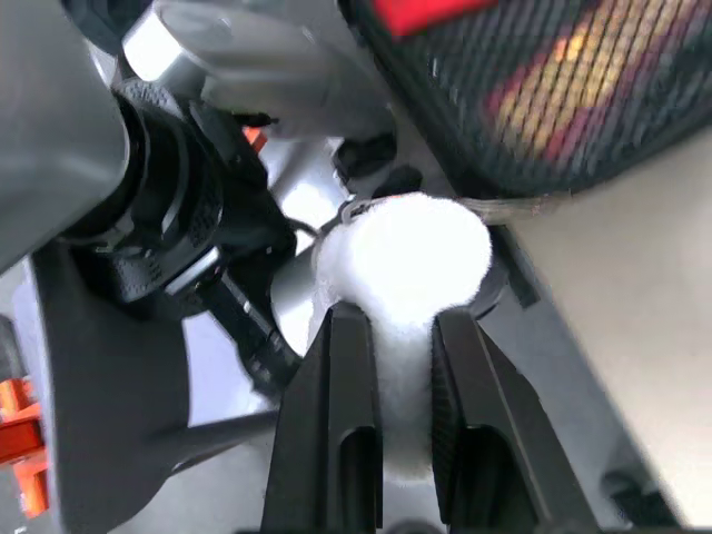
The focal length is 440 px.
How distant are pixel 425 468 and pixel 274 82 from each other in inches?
14.58

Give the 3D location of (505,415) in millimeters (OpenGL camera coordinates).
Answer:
(22, -21, -63)

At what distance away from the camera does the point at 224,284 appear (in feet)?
0.905

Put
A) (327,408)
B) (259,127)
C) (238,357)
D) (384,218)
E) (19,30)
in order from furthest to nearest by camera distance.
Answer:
(259,127) > (238,357) > (19,30) > (384,218) > (327,408)

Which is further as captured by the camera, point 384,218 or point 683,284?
point 683,284

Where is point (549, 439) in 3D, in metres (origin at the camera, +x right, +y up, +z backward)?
(0.028, -0.024, -0.062)

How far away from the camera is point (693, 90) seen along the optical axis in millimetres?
127

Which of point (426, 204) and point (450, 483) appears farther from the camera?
point (426, 204)

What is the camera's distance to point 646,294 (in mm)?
156

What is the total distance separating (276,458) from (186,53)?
13.15 inches

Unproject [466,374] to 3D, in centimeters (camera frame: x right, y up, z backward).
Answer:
(1.8, -1.7, -6.8)

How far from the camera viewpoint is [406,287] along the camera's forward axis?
0.082 metres

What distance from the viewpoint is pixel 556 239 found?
0.164 metres

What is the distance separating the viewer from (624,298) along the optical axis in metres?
0.158

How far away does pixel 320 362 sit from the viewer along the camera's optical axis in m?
0.072

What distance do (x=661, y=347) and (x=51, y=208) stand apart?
0.727 feet

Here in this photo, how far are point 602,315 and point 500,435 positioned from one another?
122mm

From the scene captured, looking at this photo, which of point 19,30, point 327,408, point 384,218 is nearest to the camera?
point 327,408

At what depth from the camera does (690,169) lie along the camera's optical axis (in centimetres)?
15.5

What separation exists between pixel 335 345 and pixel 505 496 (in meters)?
0.033

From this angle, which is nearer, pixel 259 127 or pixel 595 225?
pixel 595 225

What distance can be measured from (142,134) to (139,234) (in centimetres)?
5.1

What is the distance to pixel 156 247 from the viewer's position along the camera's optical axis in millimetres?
241
